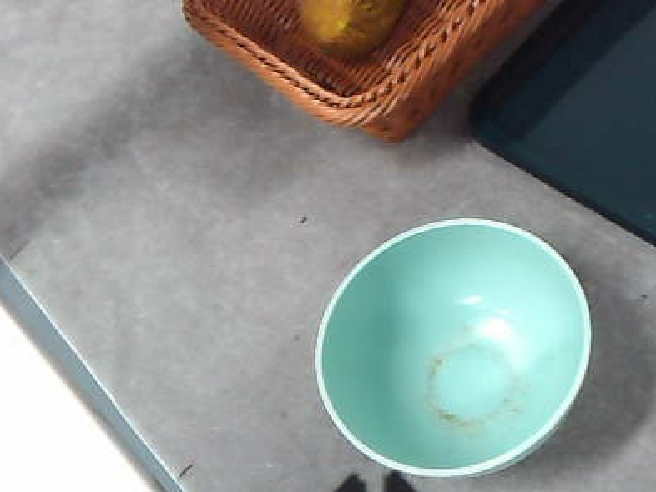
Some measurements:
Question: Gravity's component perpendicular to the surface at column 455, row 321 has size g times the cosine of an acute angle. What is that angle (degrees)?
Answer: 28 degrees

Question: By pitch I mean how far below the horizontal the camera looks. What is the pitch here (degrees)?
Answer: 52 degrees

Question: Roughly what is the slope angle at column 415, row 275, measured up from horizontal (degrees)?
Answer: 74 degrees

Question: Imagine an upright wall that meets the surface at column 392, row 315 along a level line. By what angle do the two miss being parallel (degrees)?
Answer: 24 degrees

